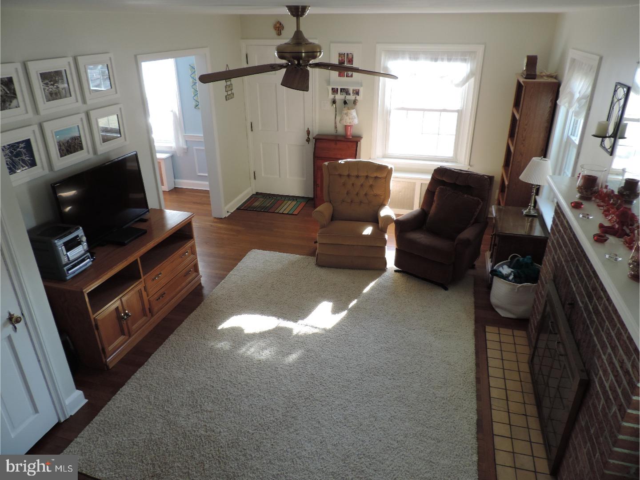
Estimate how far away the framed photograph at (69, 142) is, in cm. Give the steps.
Edge pixels: (62, 117), (73, 164)
Real size ≈ 36.3 cm
Size in pixels = √((73 - 62)² + (164 - 117)²) = 48 px
Focal length ≈ 440 px
Depth = focal length · real size / size in pixels = 440 · 36.3 / 48 = 332.7 cm
